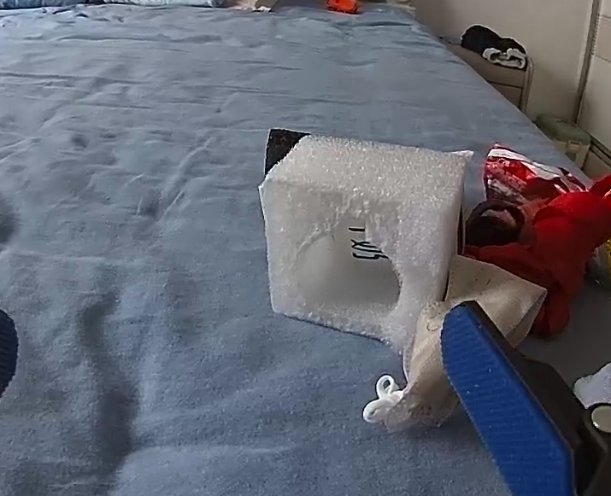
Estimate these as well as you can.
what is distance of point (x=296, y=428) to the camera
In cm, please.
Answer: ~20.5 cm
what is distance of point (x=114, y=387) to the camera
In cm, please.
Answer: ~21.7 cm
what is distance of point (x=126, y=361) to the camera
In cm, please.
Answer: ~23.1 cm
